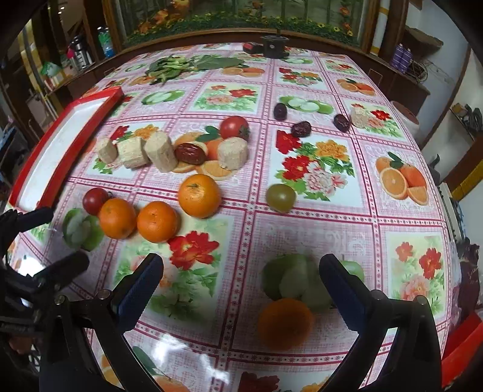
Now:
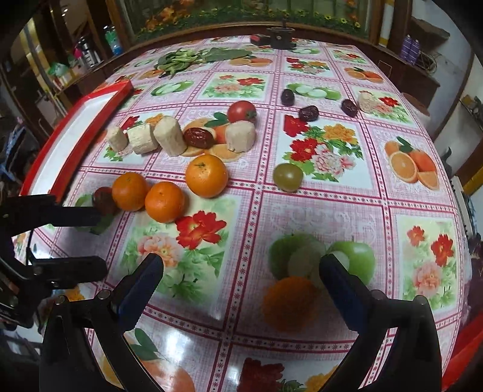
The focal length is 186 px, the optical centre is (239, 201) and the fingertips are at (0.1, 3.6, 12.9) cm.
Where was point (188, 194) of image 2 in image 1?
[180, 213]
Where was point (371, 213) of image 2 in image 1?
[361, 231]
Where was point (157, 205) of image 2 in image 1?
[149, 226]
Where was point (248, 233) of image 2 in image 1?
[241, 254]
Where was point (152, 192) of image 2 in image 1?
[144, 212]
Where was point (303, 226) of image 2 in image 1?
[294, 247]
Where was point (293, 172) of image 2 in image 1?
[286, 193]
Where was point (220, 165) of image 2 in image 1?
[213, 186]
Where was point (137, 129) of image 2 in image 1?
[127, 143]
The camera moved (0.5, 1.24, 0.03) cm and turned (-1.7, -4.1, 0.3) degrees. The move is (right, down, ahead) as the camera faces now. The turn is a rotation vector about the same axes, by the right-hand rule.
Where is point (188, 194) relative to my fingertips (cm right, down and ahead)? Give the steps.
Match in image 1: (180, 213)
Lens distortion: small
Corrected for the turn = (180, 213) rotated by (1.7, 4.1, -0.3) degrees = (194, 208)
Parallax in y = 208 − 194 = 14 px
Pixels from centre = 208 − 201 = 7 px
Depth = (focal length × move down − pixels from centre × move ahead) / parallax = (186 × 1.24 − 7 × 0.03) / 14 = (230.64 − 0.21) / 14 = 230.43 / 14 = 16.5 cm
Right of the camera ≈ -4.7 cm
Down from the camera ≈ -0.6 cm
From the fingertips = (right, down, depth) − fingertips = (-4.7, -0.6, 16.5) − (0.1, 3.6, 12.9) = (-4.8, -4.2, 3.6) cm
Between the fingers? no
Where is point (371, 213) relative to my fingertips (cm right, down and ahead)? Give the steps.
Match in image 1: (361, 231)
Lens distortion: too large to triangulate
Estimated depth ≈ 13.3 cm
Right of the camera ≈ 11.6 cm
Down from the camera ≈ 1.1 cm
From the fingertips = (right, down, depth) − fingertips = (11.6, 1.1, 13.3) − (0.1, 3.6, 12.9) = (11.5, -2.5, 0.4) cm
Between the fingers? no
